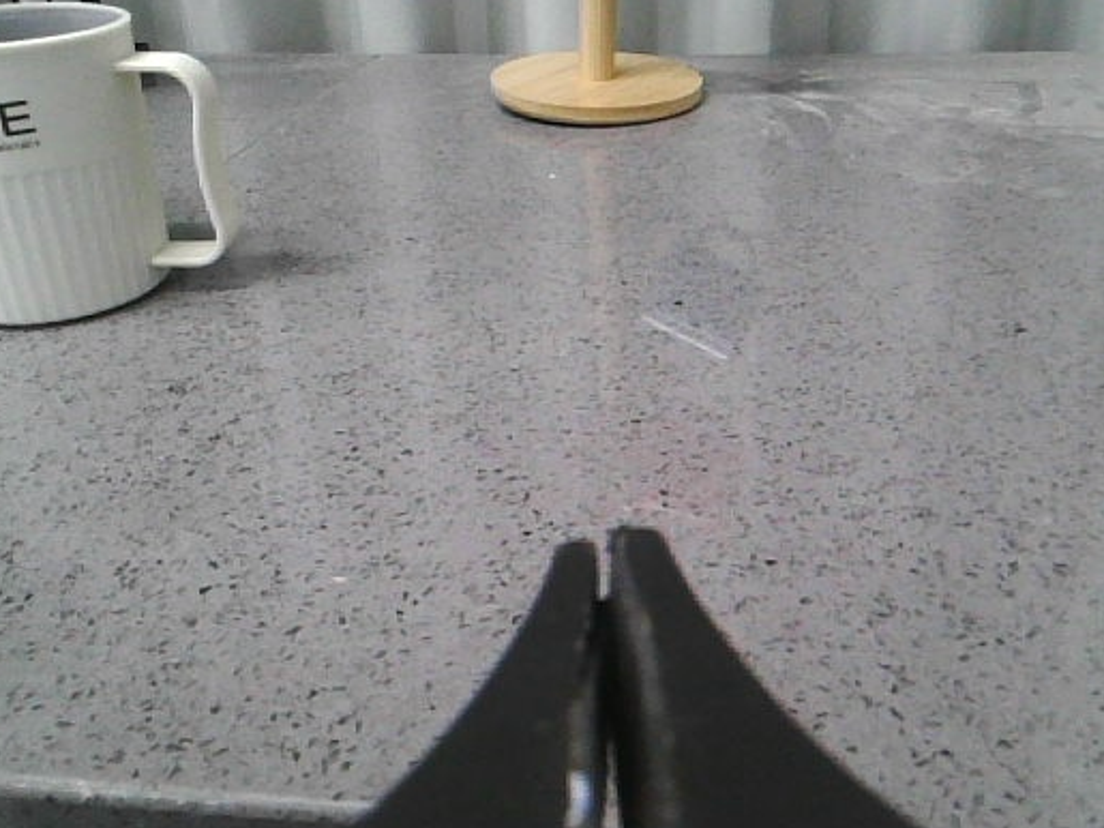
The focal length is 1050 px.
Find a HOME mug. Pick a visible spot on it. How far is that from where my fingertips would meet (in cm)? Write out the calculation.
Where the fingertips would meet: pixel (621, 616), depth ≈ 11.7 cm
HOME mug: pixel (39, 159), depth ≈ 33.0 cm
Ahead = object depth − fingertip depth = 33.0 − 11.7 = 21.3 cm
Right of the fingertips ≈ -18.0 cm
Down from the fingertips ≈ -8.5 cm
Straight-line distance = √(ahead² + right² + down²) = √(21.3² + (-18.0)² + (-8.5)²) = 29.2 cm
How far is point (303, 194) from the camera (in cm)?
47.9
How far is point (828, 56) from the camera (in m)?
0.728
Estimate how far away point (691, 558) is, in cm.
24.0
